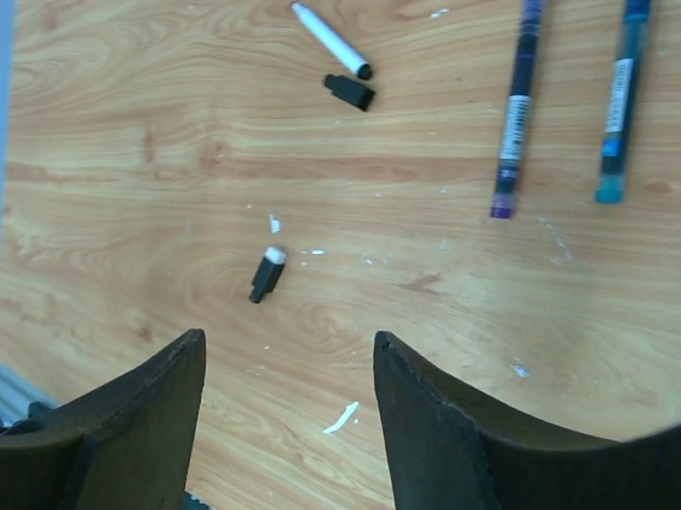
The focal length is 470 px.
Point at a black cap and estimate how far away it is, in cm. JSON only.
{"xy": [266, 274], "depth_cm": 31.6}
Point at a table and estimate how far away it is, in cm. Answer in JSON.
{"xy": [152, 140], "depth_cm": 41.4}
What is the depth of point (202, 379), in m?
0.15
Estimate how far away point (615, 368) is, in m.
0.20
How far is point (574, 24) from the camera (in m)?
0.21
